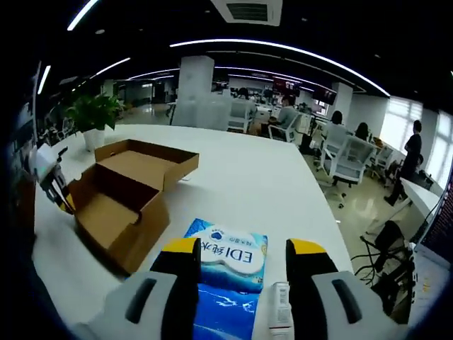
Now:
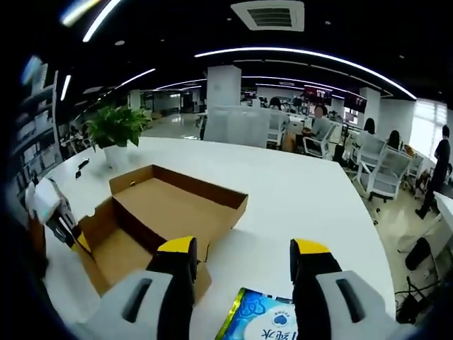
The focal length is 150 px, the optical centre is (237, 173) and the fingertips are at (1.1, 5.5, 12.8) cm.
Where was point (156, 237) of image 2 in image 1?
[132, 184]
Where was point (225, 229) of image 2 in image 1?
[179, 174]
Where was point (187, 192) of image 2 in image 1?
[155, 157]
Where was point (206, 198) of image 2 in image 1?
[169, 160]
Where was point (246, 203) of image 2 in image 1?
[198, 160]
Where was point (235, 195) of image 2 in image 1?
[188, 155]
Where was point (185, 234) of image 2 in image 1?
[151, 178]
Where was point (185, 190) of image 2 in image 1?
[153, 156]
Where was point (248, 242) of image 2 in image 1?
[201, 194]
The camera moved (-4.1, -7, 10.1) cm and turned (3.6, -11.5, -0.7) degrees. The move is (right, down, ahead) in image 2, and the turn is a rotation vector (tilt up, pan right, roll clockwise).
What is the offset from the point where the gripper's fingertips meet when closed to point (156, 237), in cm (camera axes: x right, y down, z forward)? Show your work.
Same point in image 1: (132, 184)
Lens distortion: too large to triangulate
Estimated depth ≈ 21.4 cm
Right of the camera ≈ -14.1 cm
Down from the camera ≈ 11.2 cm
Offset = (right, down, depth) - fingertips = (-14.1, 11.2, 21.4) - (1.1, 5.5, 12.8) = (-15.2, 5.7, 8.6) cm
Between the fingers? no
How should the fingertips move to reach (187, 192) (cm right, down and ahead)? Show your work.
Same point in image 1: (155, 157)
Lens distortion: too large to triangulate
Estimated depth ≈ 35.3 cm
Right of the camera ≈ -12.3 cm
Down from the camera ≈ 4.8 cm
Offset = (right, down, depth) - fingertips = (-12.3, 4.8, 35.3) - (1.1, 5.5, 12.8) = (-13.4, -0.7, 22.5) cm
Between the fingers? no
